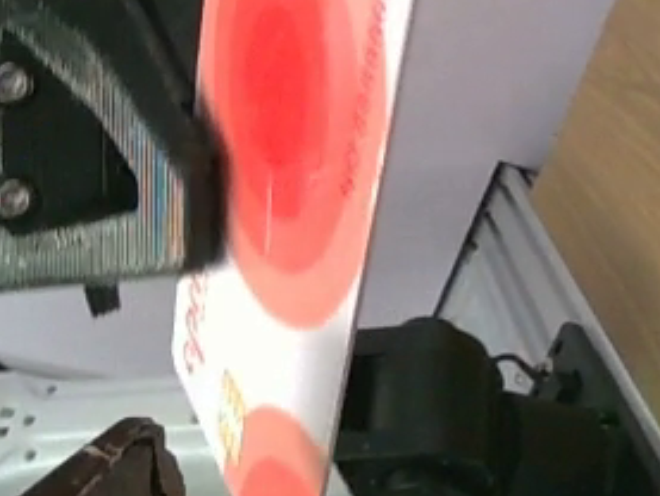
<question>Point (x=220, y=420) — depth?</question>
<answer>Roughly 5.3 inches.</answer>
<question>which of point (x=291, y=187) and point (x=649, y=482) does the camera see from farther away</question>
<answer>Point (x=649, y=482).</answer>
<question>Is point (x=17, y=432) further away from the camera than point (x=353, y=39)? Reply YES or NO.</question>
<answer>YES.</answer>
